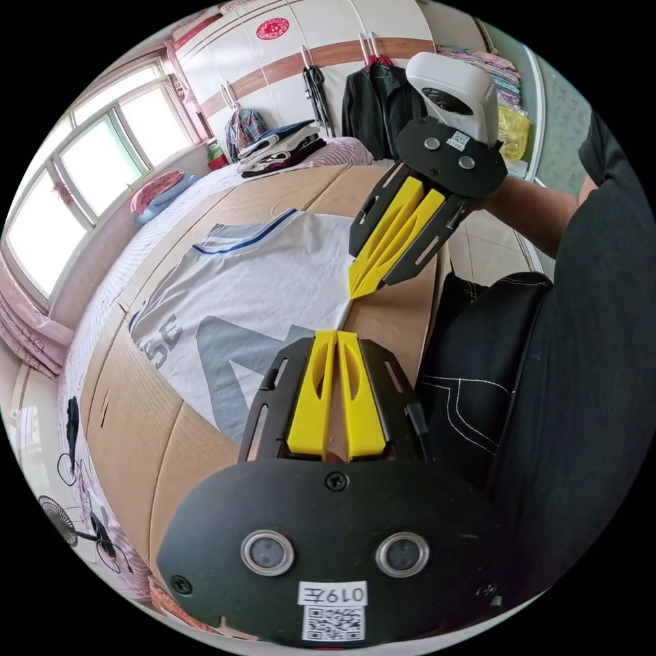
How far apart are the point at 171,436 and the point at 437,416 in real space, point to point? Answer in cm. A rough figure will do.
42
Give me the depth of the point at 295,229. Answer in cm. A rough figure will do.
35
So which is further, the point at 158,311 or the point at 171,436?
point at 158,311
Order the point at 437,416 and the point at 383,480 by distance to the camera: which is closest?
point at 383,480
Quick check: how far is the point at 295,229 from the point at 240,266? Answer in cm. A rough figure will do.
13
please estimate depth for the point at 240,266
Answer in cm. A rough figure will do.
35
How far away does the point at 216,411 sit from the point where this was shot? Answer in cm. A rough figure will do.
23
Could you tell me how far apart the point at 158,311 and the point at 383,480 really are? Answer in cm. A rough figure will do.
54
